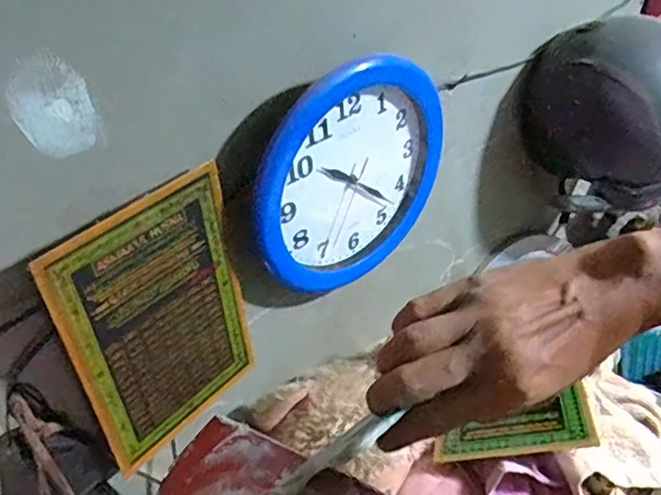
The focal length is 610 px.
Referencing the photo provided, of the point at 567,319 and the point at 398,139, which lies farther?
the point at 398,139

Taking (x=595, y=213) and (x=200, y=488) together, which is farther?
(x=595, y=213)

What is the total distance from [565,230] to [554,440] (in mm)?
525

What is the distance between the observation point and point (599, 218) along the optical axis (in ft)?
3.582

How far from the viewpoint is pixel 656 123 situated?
1.012 meters

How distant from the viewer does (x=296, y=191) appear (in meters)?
0.677

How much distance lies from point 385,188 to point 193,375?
0.328 meters

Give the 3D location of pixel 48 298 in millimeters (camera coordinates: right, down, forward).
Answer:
(-233, 42, 506)

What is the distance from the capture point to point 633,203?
1.017 metres

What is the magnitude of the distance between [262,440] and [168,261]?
254 millimetres

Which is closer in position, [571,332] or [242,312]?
[571,332]

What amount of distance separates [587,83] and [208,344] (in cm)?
71.6

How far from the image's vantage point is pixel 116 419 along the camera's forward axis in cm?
61.7

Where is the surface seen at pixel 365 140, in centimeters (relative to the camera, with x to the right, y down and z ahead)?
(4.1, -12.5, 71.2)

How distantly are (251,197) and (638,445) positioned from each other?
596mm

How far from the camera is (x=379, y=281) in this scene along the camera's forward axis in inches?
35.88

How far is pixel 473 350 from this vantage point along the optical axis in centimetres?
27.7

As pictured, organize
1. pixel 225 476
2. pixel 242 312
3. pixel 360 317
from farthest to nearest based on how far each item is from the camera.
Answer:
pixel 360 317 > pixel 242 312 > pixel 225 476

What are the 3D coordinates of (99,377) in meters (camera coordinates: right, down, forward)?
(-0.219, 0.123, 0.580)

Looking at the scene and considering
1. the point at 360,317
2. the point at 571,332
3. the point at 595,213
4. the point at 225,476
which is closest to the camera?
the point at 571,332

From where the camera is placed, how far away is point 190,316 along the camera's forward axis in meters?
0.649

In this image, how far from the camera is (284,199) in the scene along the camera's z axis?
26.58 inches

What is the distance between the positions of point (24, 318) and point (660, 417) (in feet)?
2.758
